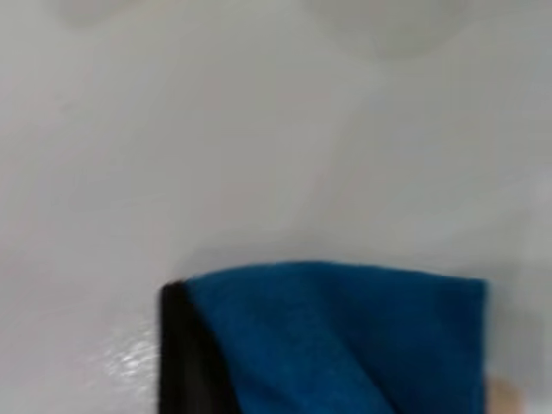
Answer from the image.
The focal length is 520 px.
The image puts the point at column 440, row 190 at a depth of 23.0 centimeters.
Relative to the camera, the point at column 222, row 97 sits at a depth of 24.1 centimeters.
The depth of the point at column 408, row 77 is 23.3 centimeters.
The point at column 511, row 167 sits 22.8 centimeters from the camera.
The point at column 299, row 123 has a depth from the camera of 23.8 centimeters.
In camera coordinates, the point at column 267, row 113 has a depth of 23.9 centimeters.
